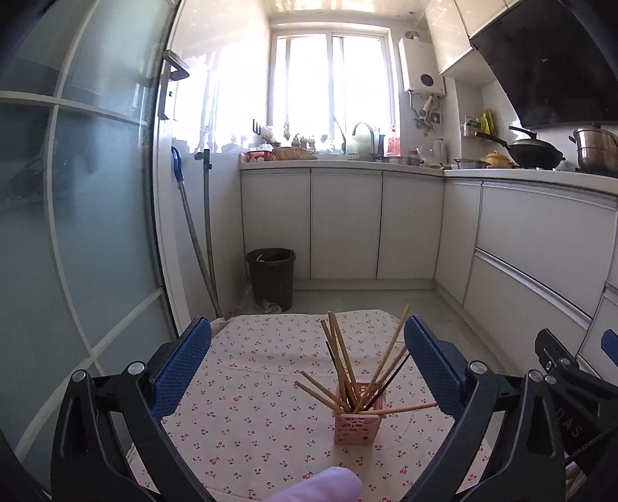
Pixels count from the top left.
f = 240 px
For the dark waste bin at 271,265 to end up where the pink lattice holder at 352,429 is, the camera-frame move is 9.6 inches to the right, 8.0 inches down and 32.7 inches back.
Taking the cherry-print cloth at 247,431 as reference, the pink lattice holder at 352,429 appears on the right side in the photo.
In terms of distance from the viewer, the dark waste bin at 271,265 is, compared with the cherry-print cloth at 247,431, farther.
the on-screen vertical direction for getting the cherry-print cloth at 247,431 to the dark waste bin at 271,265 is up
